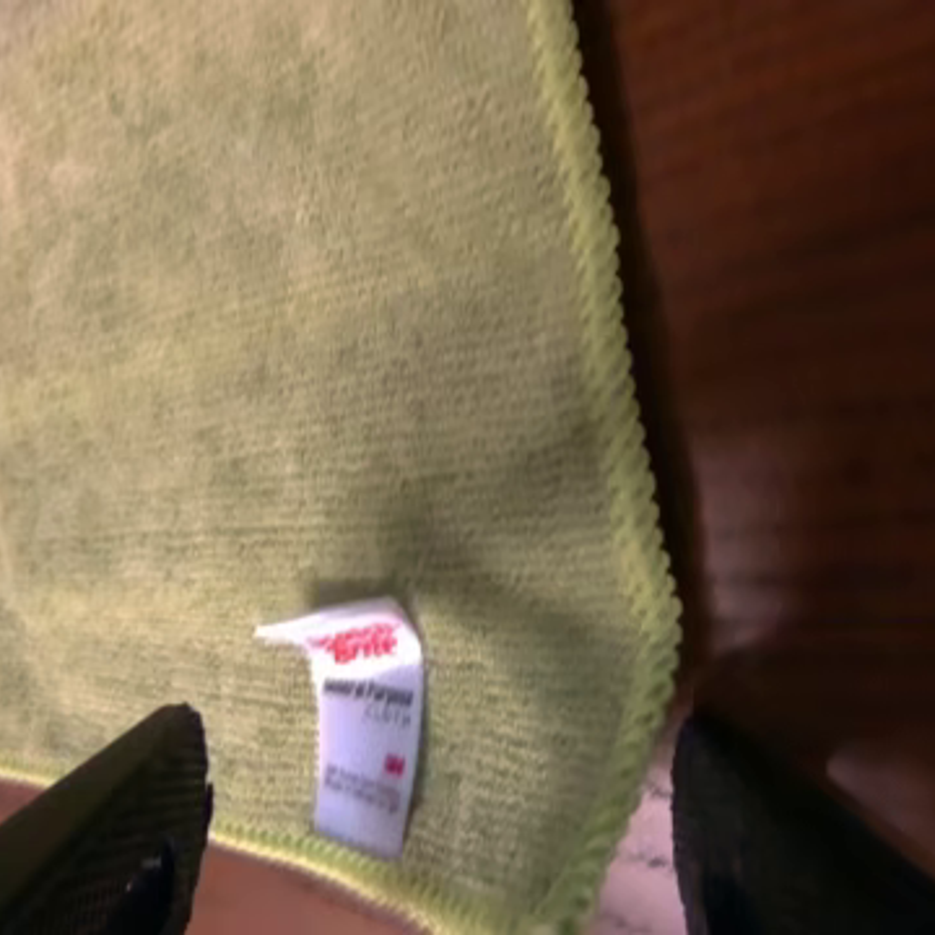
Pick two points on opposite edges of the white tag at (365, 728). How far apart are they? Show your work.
True span: about 3.2 cm
Opposite edges: (329, 612), (401, 842)
Apparent span = sqrt((401 - 329)^2 + (842 - 612)^2) = 241 px
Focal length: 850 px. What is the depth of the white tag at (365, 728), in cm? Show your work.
Distance = focal length * true span / apparent span = 850 * 3.2 / 241 = 11.3 cm
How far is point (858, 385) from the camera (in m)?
0.082
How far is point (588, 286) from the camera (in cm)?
9.1
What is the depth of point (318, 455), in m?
0.118
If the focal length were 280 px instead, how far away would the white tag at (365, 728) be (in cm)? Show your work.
Distance = focal length * true span / apparent span = 280 * 3.2 / 241 = 3.7 cm
